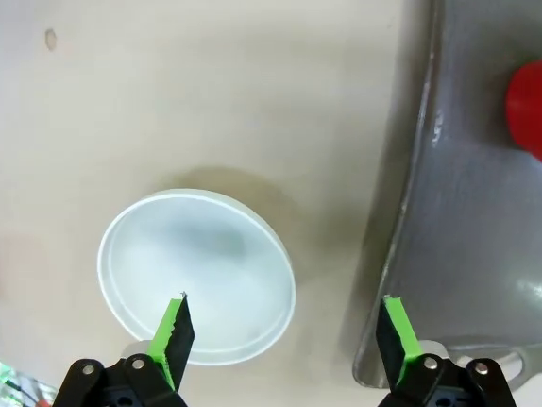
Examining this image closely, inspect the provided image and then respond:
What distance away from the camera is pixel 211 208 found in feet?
0.704

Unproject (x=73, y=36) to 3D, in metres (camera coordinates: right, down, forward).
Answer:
(-0.130, -0.110, 0.180)

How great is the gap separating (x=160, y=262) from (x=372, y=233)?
0.146 meters

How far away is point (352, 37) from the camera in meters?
0.176

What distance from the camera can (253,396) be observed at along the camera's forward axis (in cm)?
27.6

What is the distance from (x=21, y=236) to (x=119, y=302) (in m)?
0.127

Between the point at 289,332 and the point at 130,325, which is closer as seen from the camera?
the point at 130,325

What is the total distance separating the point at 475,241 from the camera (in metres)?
0.210

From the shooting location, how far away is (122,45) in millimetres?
182

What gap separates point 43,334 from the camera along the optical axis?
273 mm

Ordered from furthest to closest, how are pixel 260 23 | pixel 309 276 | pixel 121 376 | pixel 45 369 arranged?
pixel 45 369, pixel 309 276, pixel 260 23, pixel 121 376

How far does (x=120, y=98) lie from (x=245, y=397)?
0.265 metres

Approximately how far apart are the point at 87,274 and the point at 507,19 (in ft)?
1.152

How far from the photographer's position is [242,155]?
7.98 inches

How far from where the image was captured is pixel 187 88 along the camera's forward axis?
0.190m

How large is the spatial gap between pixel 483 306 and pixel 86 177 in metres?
0.315

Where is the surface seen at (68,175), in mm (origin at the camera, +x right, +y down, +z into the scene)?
(-143, -21, 213)

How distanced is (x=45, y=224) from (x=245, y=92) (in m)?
0.183

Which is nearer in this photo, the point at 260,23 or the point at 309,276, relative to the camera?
the point at 260,23

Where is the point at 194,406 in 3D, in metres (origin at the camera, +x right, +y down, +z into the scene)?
(-0.077, 0.198, 0.289)

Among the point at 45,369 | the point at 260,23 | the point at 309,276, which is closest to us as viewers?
the point at 260,23

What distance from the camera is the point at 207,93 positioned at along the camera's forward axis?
191 mm
